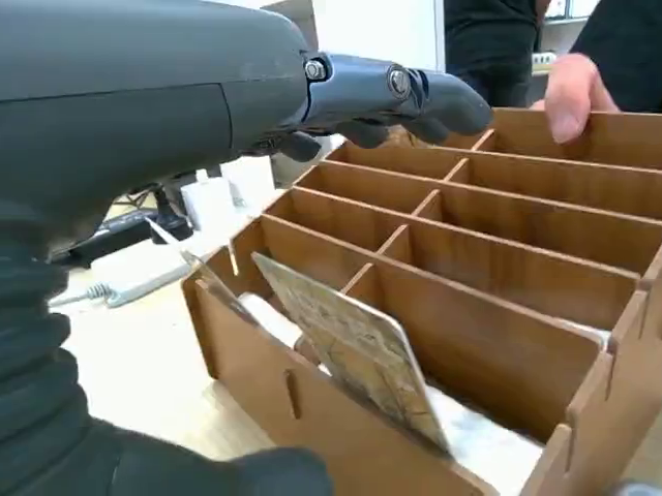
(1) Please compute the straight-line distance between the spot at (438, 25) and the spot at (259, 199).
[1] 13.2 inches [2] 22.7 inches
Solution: [1] 13.2 inches
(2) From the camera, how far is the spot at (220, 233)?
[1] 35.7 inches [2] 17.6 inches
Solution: [2] 17.6 inches
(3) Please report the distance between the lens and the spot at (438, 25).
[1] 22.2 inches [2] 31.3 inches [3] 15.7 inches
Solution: [1] 22.2 inches
